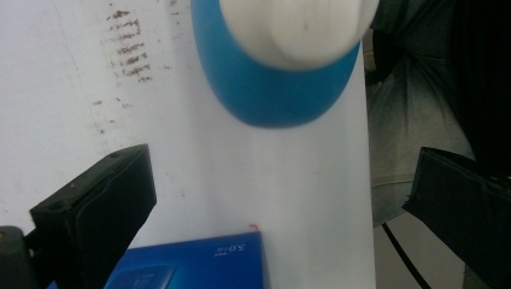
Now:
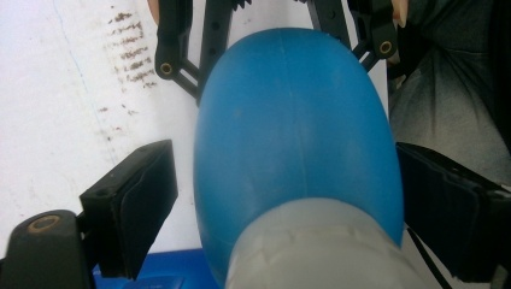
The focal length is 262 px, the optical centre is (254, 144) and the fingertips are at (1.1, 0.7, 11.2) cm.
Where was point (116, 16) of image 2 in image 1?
[114, 13]
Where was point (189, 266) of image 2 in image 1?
[181, 256]
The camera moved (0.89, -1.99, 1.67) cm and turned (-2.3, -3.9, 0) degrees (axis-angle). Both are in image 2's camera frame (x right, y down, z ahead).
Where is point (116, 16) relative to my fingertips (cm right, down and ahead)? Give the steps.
In image 1: (114, 13)
Lens distortion: small
With the camera's turn undone = (114, 13) rotated by (2.3, 3.9, 0) degrees = (134, 4)
Disparity in x = 134 - 116 = 18 px
Pixels from centre = 134 - 254 = -120 px
Depth = (focal length × move right - pixels from centre × move ahead) / disparity = (262 × 0.89 - (-120) × 1.67) / 18 = (233.18 - (-200.4)) / 18 = 433.58 / 18 = 24.1 cm
Right of the camera ≈ -12.9 cm
Down from the camera ≈ -11.9 cm
Offset = (right, down, depth) - fingertips = (-12.9, -11.9, 24.1) - (1.1, 0.7, 11.2) = (-14.0, -12.6, 12.9) cm
Between the fingers? no
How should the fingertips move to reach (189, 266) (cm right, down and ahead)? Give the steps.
In image 1: (181, 256)
Lens distortion: small
With the camera's turn undone = (181, 256) rotated by (2.3, 3.9, 0) degrees = (201, 242)
Disparity in y = 242 - 266 = -24 px
Pixels from centre = 242 - 144 = 98 px
Depth = (focal length × move down - pixels from centre × move ahead) / disparity = (262 × (-1.99) - 98 × 1.67) / (-24) = (-521.38 - 163.66) / (-24) = -685.04 / (-24) = 28.5 cm
Right of the camera ≈ -7.1 cm
Down from the camera ≈ 13.5 cm
Offset = (right, down, depth) - fingertips = (-7.1, 13.5, 28.5) - (1.1, 0.7, 11.2) = (-8.2, 12.8, 17.3) cm
Between the fingers? no
